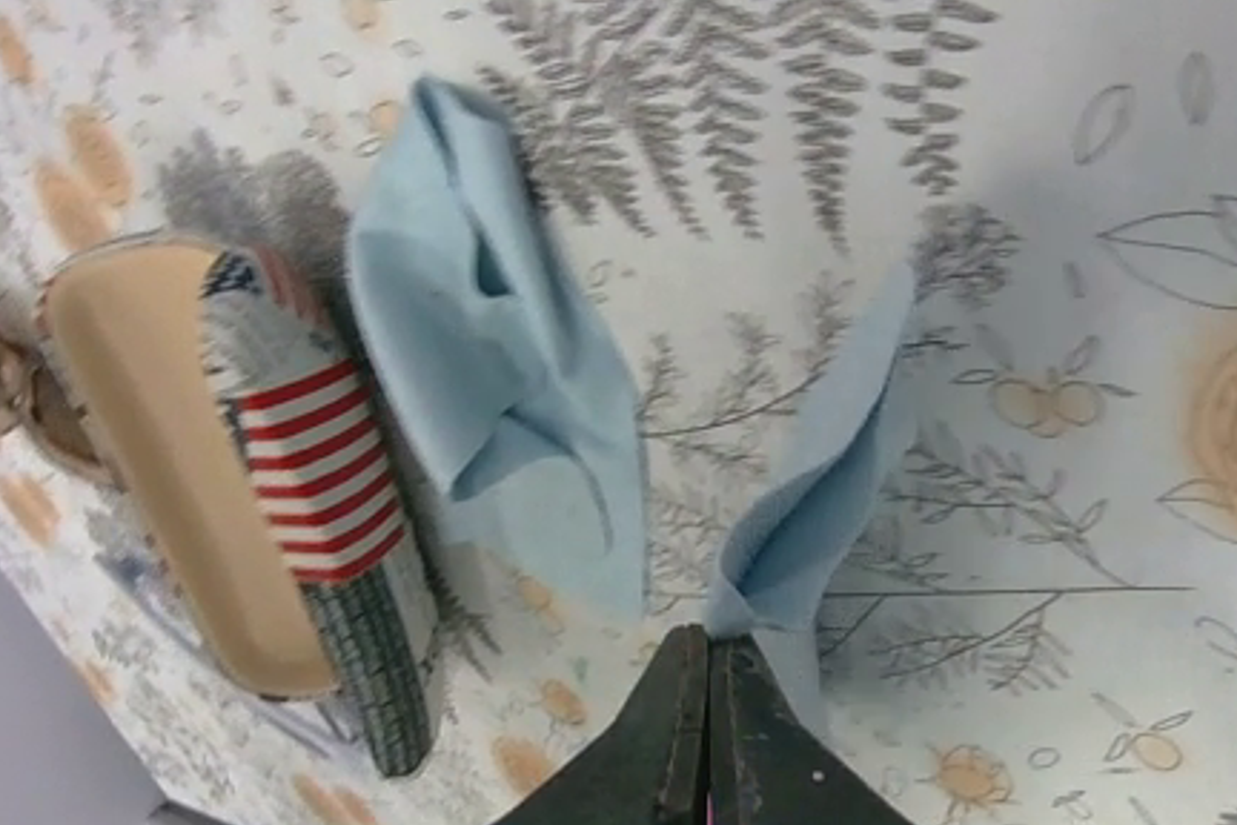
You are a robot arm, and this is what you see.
Does the width of the light blue cloth at column 499, row 368 exceed 0.03 meters? True or false?
true
How long is it, the light blue cloth at column 499, row 368? Measure in meters. No need to be exact.
0.13
